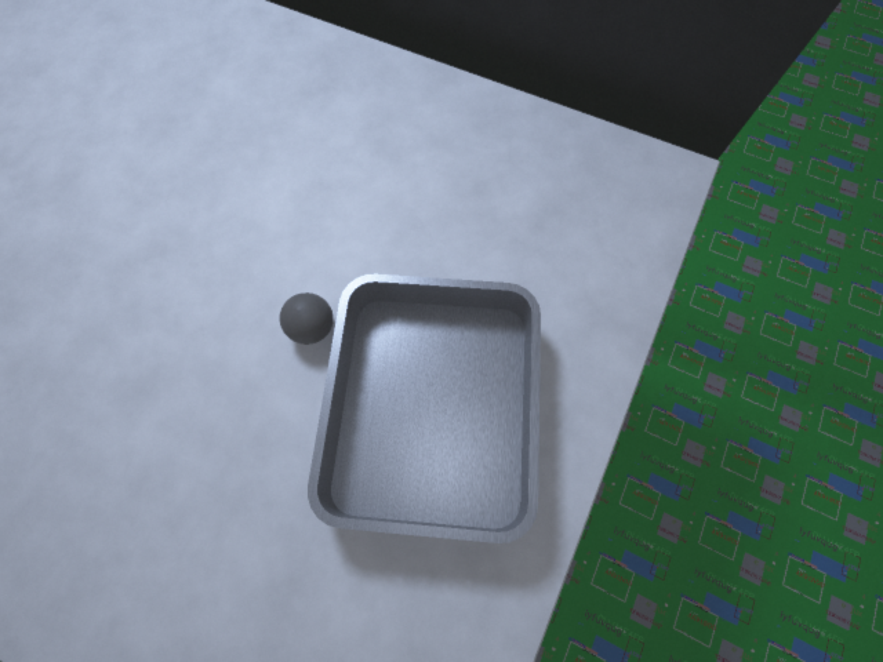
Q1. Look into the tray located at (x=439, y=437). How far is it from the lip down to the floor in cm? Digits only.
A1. 5

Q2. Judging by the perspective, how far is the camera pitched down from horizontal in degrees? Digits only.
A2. 70

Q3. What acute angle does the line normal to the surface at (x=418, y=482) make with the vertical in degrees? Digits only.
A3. 0

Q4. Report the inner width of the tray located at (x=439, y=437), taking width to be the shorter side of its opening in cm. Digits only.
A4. 19

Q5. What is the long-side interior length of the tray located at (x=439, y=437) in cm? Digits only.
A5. 23

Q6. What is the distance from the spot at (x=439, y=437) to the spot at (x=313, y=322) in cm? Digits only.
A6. 18

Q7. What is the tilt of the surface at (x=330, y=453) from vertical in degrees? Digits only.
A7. 1

